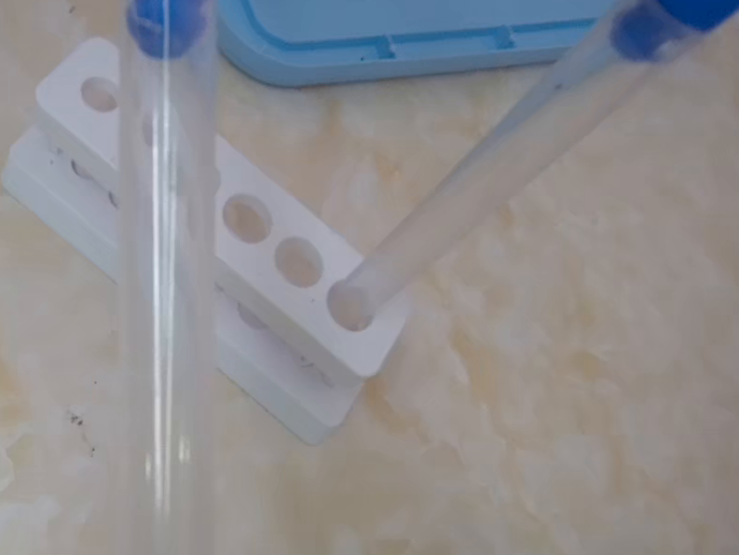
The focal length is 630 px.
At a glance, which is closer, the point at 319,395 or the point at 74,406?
the point at 74,406

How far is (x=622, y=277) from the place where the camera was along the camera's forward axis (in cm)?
36.5

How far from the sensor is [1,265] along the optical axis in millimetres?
206

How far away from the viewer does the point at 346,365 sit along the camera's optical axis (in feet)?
0.679

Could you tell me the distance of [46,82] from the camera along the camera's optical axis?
0.190 meters

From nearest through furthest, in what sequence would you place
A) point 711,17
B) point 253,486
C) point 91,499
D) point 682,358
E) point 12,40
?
point 711,17, point 91,499, point 253,486, point 12,40, point 682,358

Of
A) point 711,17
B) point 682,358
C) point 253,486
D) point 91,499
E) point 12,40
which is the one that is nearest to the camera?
point 711,17

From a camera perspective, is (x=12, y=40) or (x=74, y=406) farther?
(x=12, y=40)

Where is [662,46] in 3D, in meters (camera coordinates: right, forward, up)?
(0.049, 0.143, 0.038)

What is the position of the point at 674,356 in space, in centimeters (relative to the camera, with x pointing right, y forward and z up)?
(13.6, 36.0, -3.9)

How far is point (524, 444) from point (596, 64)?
0.592 ft

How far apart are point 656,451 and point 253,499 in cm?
19.5

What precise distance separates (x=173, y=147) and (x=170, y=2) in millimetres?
20

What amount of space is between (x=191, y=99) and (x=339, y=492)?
183 millimetres

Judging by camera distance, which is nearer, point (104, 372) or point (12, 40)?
point (104, 372)

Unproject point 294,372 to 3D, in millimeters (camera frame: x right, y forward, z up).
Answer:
(-28, 236, -33)

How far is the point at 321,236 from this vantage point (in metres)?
0.222

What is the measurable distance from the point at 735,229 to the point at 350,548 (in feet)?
0.955

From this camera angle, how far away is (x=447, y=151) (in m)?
0.343

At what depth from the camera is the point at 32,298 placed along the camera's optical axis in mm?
207

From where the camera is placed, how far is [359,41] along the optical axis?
337 millimetres

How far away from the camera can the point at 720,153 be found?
1.465ft

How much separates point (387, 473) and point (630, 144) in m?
0.240
